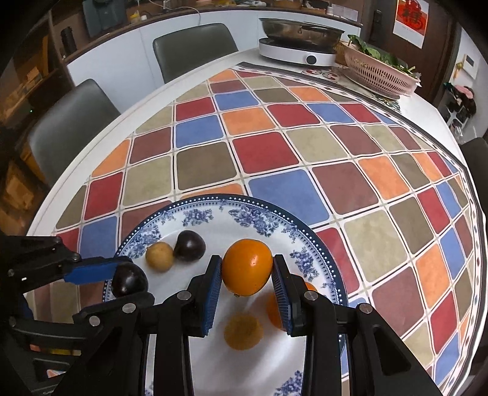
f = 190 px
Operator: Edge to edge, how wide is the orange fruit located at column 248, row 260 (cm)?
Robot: About 3.0cm.
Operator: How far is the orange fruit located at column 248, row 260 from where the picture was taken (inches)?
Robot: About 4.1in.
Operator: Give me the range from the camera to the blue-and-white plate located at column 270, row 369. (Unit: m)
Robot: About 0.108m.
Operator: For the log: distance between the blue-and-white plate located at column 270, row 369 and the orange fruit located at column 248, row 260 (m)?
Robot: About 0.099m.
